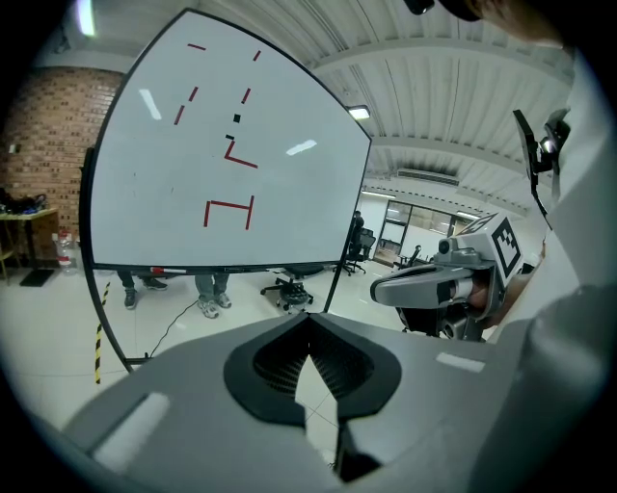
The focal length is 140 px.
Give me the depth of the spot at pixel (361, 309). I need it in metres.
2.03 metres

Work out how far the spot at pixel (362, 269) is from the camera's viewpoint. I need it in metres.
3.79 metres

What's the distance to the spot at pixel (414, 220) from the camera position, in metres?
4.54 metres

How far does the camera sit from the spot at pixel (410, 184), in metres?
3.52 metres

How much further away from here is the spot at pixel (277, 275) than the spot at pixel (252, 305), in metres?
0.82 metres

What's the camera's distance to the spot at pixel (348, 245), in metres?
1.01 metres

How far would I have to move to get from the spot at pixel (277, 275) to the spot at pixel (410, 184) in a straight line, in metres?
4.29 metres

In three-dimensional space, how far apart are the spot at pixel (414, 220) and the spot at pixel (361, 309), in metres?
4.32 metres

